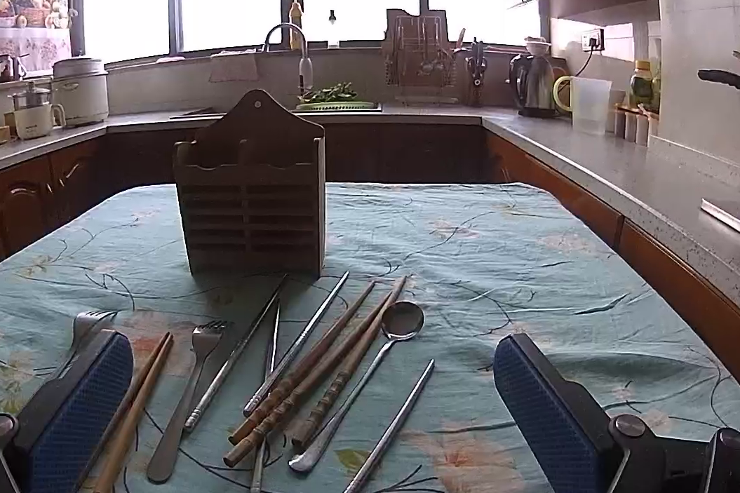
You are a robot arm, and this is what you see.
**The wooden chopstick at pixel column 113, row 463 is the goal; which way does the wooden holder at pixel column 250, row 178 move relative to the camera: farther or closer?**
Closer.

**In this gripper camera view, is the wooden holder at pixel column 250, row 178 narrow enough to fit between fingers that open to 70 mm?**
Nope.

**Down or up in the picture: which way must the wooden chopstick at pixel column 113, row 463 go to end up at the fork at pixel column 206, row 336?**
Up.

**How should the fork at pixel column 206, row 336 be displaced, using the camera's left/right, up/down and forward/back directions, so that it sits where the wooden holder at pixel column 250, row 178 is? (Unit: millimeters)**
Right 26 mm; up 132 mm; forward 80 mm.

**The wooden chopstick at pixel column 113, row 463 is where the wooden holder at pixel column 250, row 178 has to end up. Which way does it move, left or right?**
Left.

